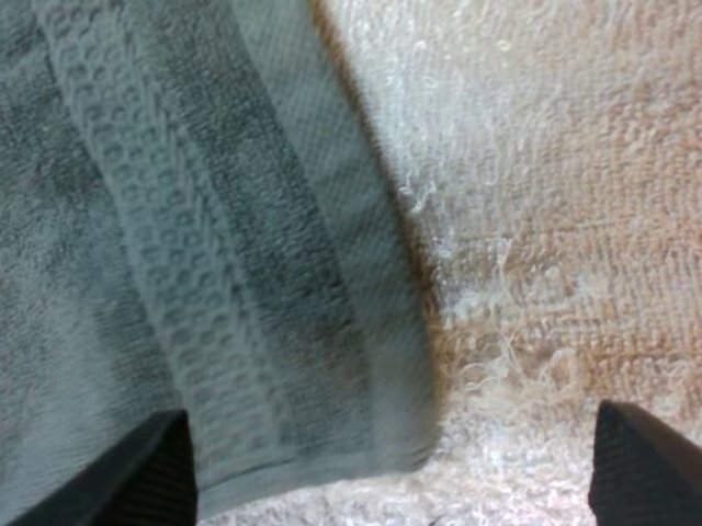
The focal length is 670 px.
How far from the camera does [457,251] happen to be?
17.1 cm

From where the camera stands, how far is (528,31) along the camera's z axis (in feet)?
0.511

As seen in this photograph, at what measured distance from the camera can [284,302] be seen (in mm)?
179

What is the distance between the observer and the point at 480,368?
0.577ft

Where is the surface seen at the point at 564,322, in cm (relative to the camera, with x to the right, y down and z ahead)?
(5.1, 1.3, 16.8)

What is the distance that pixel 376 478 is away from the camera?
19.0 centimetres

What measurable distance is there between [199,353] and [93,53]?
84 mm

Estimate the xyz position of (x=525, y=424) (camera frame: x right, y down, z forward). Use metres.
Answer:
(0.044, 0.040, 0.176)

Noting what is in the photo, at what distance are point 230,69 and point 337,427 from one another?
0.327 ft

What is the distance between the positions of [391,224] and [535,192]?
0.037 meters

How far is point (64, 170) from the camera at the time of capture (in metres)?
0.188

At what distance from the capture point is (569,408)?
17.2cm

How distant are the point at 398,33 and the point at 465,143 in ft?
0.102

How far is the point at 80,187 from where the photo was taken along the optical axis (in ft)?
0.616

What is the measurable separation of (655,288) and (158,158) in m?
0.130

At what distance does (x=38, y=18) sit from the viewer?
180 mm

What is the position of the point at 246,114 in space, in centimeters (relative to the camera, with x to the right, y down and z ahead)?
(-2.9, -4.1, 17.3)

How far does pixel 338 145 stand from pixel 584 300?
0.073 metres
